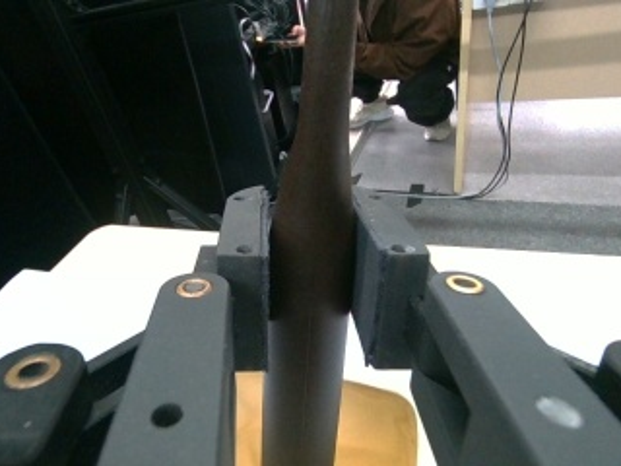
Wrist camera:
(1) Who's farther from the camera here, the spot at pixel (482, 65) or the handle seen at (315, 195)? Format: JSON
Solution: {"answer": "spot at pixel (482, 65)"}
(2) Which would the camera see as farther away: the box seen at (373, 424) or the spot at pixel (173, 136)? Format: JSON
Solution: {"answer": "spot at pixel (173, 136)"}
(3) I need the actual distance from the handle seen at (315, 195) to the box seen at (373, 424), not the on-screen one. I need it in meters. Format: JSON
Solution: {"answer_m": 0.10}
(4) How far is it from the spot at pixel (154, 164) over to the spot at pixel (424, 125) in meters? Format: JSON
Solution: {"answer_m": 1.10}
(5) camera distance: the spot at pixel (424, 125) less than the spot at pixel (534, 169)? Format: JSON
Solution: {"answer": false}
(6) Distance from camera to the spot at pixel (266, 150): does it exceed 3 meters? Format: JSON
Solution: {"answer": false}
